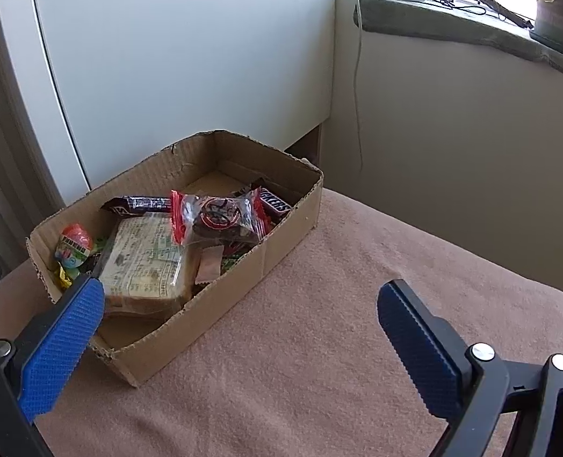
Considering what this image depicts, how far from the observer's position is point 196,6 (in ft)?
1.134

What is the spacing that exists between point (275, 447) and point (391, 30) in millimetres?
716

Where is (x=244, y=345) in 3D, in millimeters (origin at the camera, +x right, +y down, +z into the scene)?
(-28, 96, 256)

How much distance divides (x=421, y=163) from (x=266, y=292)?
0.569m

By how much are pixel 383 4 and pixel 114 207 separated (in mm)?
639

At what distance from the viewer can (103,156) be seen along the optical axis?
34.4cm

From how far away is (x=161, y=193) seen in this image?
0.361m

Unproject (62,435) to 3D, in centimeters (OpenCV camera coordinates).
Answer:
(-15.7, 16.9, 17.6)

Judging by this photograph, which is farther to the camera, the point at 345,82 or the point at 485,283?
the point at 345,82

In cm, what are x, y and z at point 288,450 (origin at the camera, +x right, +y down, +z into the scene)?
(1.0, 15.7, 19.4)

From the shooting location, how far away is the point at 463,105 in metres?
0.576

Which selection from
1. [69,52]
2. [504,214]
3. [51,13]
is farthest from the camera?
[504,214]

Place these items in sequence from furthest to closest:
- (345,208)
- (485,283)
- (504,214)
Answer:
(504,214)
(345,208)
(485,283)

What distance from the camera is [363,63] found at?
25.89 inches

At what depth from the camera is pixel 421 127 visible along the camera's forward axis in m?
0.661

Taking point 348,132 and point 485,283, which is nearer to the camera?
point 485,283

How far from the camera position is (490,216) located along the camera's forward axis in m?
0.664

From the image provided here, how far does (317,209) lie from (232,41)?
0.293 m

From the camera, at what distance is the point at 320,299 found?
0.948 feet

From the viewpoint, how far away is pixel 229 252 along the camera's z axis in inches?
11.74

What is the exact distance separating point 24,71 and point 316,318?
1.144 ft

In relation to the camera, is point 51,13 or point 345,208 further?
point 345,208

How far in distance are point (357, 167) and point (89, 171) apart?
65.0cm
